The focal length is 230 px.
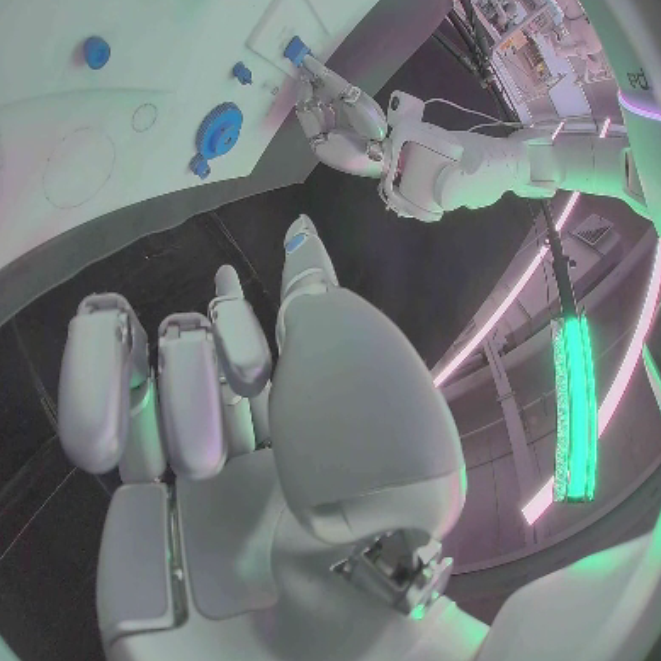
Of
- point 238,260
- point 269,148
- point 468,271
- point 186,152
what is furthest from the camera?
point 468,271

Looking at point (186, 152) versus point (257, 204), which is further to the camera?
point (257, 204)

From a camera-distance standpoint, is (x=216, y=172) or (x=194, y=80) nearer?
(x=194, y=80)

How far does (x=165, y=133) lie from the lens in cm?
14.3

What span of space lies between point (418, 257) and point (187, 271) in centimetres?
101.6

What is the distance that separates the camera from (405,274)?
1089mm

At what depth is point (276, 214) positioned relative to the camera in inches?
34.67

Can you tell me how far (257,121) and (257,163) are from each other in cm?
11.0

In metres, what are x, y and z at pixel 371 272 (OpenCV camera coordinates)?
(0.193, -0.213, 1.056)

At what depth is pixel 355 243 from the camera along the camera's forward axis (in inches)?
39.10

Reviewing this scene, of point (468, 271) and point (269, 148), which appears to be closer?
point (269, 148)

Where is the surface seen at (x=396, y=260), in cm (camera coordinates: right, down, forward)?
(32.0, -26.0, 105.9)

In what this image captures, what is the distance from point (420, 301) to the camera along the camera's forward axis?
3.774 ft

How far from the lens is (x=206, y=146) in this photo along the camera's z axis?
0.194 meters

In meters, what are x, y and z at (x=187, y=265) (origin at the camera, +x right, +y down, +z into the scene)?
(-0.491, -0.177, 0.679)

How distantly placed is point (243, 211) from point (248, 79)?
2.473ft

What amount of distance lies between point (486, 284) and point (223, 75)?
4.850ft

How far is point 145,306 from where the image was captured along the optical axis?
0.555 meters

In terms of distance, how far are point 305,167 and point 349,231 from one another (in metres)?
0.377

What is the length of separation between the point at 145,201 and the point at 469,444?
328.2 cm

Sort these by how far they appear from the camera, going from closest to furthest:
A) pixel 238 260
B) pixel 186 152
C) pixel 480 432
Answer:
pixel 186 152 → pixel 238 260 → pixel 480 432

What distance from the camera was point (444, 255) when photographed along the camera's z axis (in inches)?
43.08

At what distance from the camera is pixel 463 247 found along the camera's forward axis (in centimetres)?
110.0
